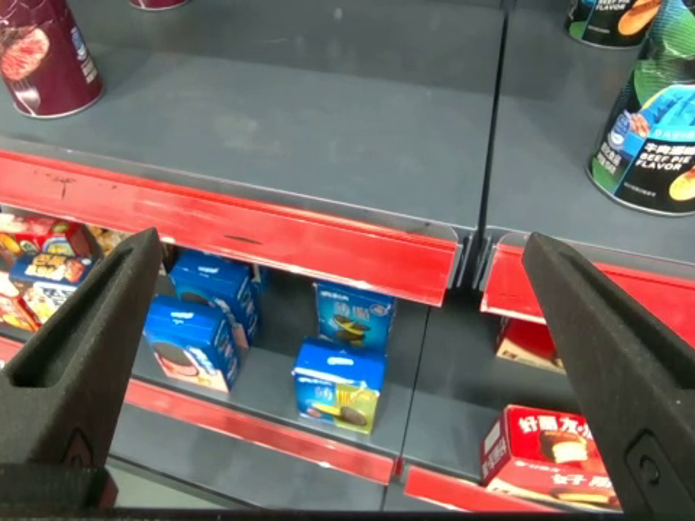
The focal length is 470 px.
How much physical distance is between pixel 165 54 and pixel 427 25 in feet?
0.768

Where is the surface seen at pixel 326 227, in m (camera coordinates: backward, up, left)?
(-0.280, 0.019, 0.013)

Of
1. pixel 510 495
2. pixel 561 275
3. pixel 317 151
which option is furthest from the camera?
pixel 510 495

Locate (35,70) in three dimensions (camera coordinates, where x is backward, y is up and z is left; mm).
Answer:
(-310, 132, 217)

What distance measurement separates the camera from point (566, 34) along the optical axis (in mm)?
414

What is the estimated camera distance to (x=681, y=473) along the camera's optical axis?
0.075 meters

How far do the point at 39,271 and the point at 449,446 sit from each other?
1.952 ft

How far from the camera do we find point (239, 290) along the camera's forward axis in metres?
0.627

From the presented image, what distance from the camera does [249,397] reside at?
0.658m

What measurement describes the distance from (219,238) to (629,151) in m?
0.241

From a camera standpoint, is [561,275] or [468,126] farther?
[468,126]

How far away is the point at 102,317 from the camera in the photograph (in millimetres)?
86

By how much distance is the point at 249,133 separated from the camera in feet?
1.080

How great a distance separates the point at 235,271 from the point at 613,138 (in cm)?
47.5

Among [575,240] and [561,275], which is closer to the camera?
[561,275]

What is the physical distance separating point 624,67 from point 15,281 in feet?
2.438

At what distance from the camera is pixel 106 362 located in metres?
0.087

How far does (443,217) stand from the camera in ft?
0.905

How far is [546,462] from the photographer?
1.645 ft

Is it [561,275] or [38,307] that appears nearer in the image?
[561,275]

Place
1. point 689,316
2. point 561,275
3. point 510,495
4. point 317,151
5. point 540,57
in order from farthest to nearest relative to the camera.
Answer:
point 510,495, point 540,57, point 317,151, point 689,316, point 561,275

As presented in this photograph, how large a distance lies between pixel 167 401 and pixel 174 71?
484 mm

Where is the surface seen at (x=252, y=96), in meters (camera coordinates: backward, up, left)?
(-0.359, 0.127, 0.073)
